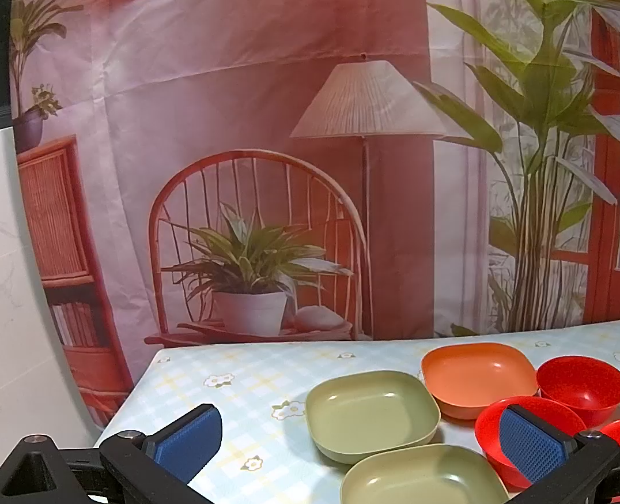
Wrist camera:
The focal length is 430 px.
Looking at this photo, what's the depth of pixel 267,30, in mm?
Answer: Maybe 636 mm.
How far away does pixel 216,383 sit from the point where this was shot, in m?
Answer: Around 0.606 m.
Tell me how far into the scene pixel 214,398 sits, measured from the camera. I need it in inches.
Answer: Its depth is about 22.4 in.
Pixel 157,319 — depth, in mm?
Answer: Looks like 838 mm.
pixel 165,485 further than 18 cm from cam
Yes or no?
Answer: no
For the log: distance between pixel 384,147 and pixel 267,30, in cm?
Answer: Straight line: 27.3 cm.
